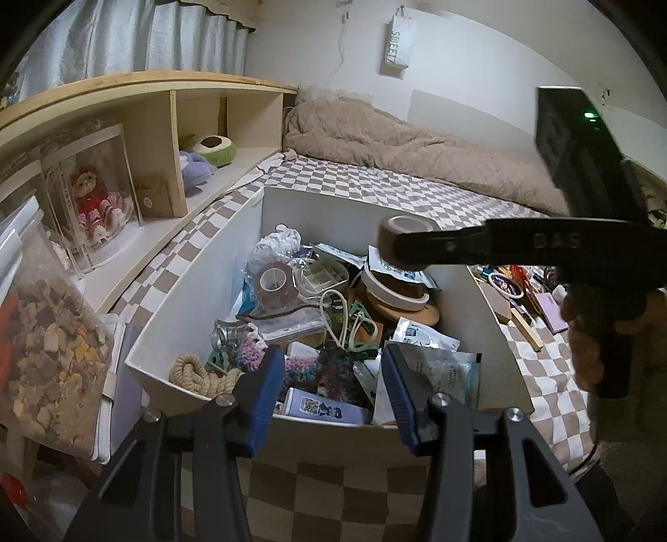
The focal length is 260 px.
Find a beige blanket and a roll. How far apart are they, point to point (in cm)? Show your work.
Beige blanket: pixel (346, 130), depth ~ 89.7 cm
Roll: pixel (274, 284), depth ~ 26.1 cm
Gap across the image ~ 63.7 cm
Depth gap = 89.7 - 26.1 = 63.6 cm
Total distance = sqrt(gap across the image**2 + depth gap**2) = sqrt(63.7**2 + 63.6**2) = 90.0 cm
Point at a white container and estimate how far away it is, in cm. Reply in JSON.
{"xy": [207, 290], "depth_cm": 21.4}
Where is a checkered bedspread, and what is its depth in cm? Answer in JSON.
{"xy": [295, 501], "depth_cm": 15.3}
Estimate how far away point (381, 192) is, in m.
0.738
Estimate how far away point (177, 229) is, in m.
0.405
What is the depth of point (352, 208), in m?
0.356
